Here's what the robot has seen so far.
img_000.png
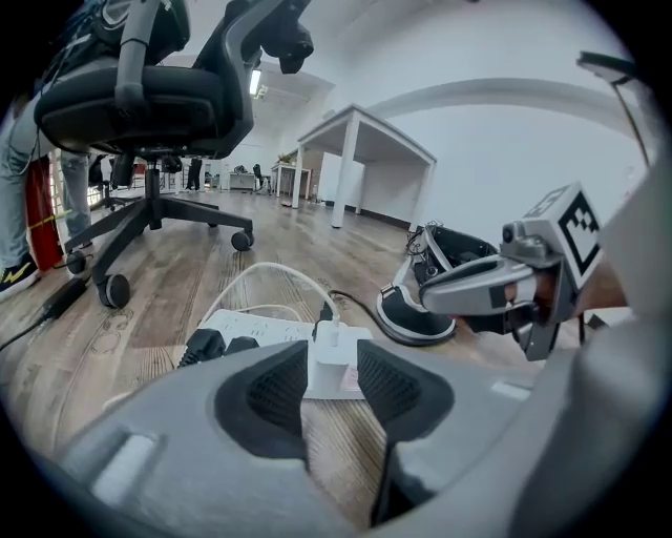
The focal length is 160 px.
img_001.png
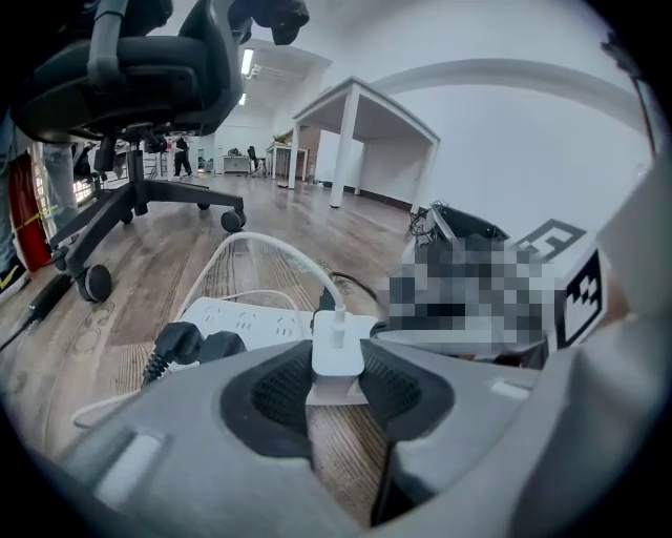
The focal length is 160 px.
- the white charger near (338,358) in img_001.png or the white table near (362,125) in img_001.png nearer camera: white charger
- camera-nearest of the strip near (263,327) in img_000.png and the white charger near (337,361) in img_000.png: white charger
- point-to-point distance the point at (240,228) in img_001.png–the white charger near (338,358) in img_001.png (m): 0.47
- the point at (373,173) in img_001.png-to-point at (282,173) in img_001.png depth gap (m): 2.37
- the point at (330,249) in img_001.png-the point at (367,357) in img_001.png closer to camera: point at (367,357) in img_001.png
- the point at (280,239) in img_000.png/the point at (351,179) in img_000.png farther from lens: point at (351,179) in img_000.png
